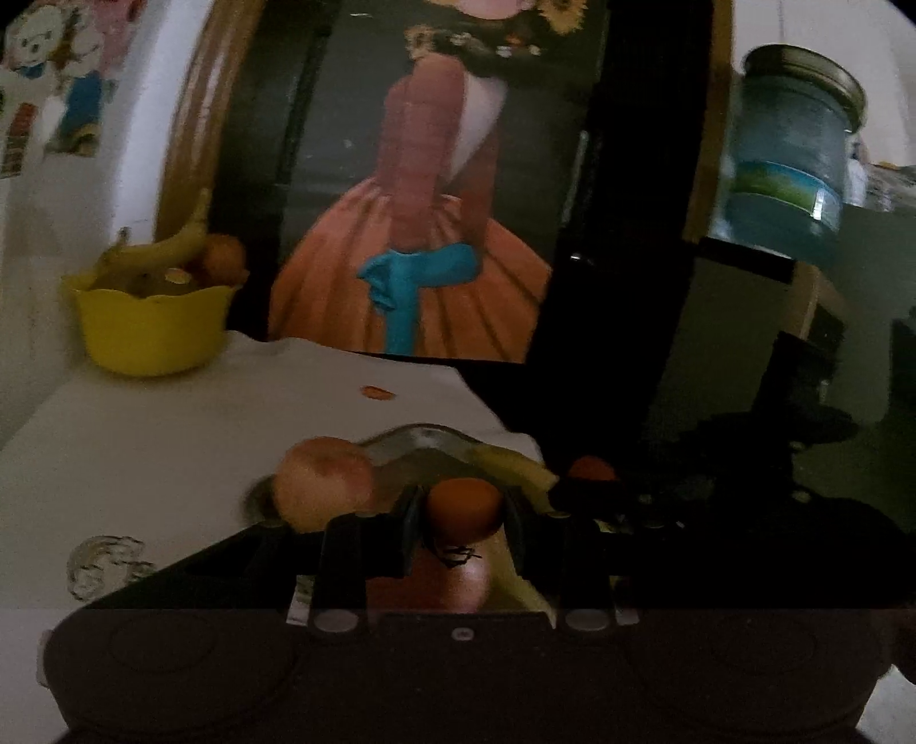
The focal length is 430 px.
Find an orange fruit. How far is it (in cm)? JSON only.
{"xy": [464, 504], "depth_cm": 14.2}
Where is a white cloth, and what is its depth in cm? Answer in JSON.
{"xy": [171, 434], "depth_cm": 28.9}
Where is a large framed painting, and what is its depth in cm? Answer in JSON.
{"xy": [417, 189], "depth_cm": 75.3}
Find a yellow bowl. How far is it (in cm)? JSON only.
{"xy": [149, 323], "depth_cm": 30.8}
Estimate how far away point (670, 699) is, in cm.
4.0
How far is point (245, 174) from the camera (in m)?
0.609
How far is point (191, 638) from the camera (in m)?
0.046
